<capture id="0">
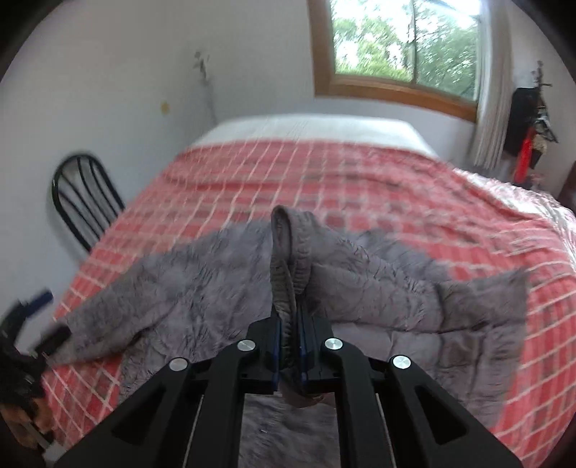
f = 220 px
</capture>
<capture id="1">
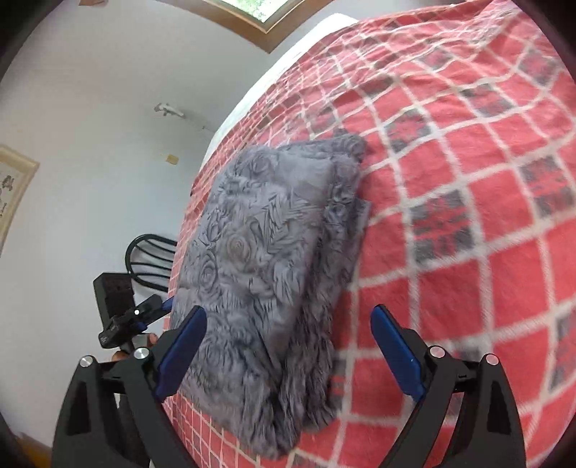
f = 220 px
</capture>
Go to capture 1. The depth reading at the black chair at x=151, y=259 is 1206 mm.
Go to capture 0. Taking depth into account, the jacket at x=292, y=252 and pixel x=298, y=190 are 390 mm apart.
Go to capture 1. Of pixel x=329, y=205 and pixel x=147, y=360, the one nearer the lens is pixel x=147, y=360.
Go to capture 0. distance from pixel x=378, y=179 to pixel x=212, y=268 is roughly 417 mm
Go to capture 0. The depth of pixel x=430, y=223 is 373 mm.
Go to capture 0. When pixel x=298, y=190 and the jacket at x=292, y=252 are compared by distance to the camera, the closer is the jacket at x=292, y=252.
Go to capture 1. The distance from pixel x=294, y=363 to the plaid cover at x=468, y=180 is 177 mm.
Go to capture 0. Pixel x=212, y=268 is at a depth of 342 mm.
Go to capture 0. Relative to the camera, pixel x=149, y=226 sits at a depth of 472 mm.
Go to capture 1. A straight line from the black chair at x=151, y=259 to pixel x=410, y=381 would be 1460 mm long.
